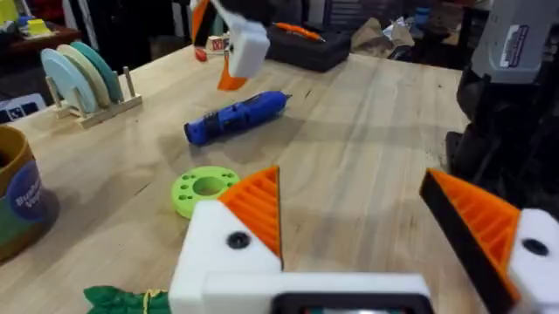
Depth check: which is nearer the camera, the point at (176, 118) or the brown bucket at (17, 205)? brown bucket at (17, 205)
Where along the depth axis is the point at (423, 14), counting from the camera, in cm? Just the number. 169.6
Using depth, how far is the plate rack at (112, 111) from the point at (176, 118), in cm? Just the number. 11.5
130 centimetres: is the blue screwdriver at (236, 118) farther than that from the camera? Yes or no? no
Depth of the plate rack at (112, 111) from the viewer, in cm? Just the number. 57.2
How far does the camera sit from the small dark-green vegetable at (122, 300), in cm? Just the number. 27.6
